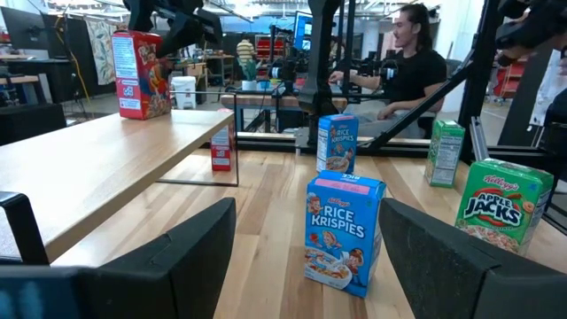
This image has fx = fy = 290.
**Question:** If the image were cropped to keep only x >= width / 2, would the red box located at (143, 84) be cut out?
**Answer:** yes

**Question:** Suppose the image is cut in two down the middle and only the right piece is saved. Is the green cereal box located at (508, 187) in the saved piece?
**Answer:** yes

